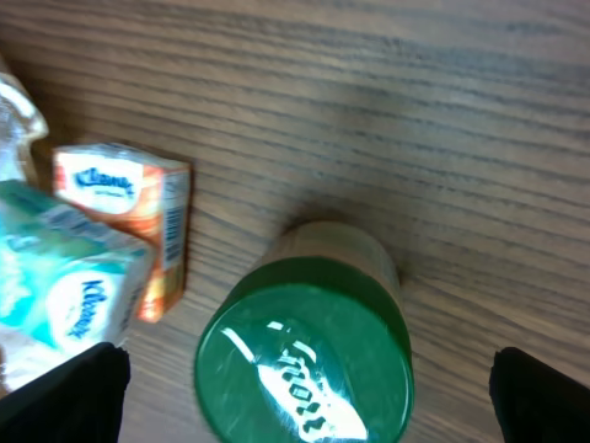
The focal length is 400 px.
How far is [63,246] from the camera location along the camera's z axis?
0.156 metres

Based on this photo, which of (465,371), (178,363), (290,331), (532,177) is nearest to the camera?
(290,331)

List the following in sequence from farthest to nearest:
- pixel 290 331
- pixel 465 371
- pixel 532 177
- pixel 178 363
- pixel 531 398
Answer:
pixel 178 363 → pixel 465 371 → pixel 532 177 → pixel 290 331 → pixel 531 398

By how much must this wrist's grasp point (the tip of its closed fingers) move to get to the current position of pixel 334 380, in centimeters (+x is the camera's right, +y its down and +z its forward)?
(0.6, 0.9, 1.4)

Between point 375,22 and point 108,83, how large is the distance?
0.128 meters

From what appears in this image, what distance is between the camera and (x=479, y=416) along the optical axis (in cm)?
19.4

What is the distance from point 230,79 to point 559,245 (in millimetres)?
167

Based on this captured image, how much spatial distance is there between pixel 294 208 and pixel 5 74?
13.8 centimetres

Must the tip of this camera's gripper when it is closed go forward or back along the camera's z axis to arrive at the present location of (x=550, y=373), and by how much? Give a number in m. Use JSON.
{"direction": "back", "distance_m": 0.020}

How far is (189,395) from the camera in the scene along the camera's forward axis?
8.80 inches

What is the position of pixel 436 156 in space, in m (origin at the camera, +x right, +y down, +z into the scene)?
(0.063, -0.029, 0.174)

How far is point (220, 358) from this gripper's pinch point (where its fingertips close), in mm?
33

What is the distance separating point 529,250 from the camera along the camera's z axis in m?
0.174

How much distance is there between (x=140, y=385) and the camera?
0.228 meters

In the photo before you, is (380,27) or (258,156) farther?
(258,156)

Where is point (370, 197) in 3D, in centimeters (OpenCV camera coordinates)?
(3.5, -1.1, 18.3)

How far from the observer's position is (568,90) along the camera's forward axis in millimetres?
158

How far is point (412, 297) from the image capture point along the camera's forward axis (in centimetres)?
18.8

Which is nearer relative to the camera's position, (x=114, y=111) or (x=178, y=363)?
(x=114, y=111)

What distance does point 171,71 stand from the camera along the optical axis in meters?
0.189

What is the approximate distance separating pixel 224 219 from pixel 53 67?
11.2cm

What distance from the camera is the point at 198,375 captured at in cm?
11.8

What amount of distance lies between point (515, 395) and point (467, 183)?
11.0cm

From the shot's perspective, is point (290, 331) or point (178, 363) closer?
point (290, 331)

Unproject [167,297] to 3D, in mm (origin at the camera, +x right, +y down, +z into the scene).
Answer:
(-60, 36, 193)

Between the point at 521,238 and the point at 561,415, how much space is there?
123 mm

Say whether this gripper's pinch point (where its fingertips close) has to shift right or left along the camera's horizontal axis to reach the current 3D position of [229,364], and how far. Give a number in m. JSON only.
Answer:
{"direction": "left", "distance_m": 0.024}
